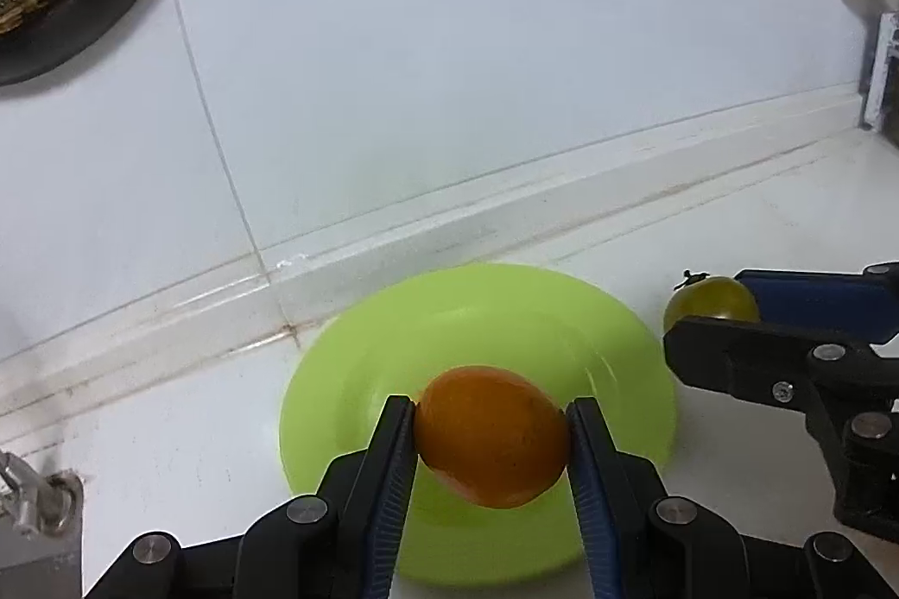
Input: If you removed whichever of the orange at (489, 432) or the yellow-green fruit at (714, 296) is further left in the image, which would remain?
Output: the yellow-green fruit
Input: If y counts upward from the bottom of the image, does min(y of the yellow-green fruit at (714, 296), y of the orange at (489, 432)) equal the y of the yellow-green fruit at (714, 296)?
Output: no
Input: Suppose the orange at (489, 432) slid a tiny bit right within the picture. Would its on-screen distance from the yellow-green fruit at (714, 296) grow?
Output: no
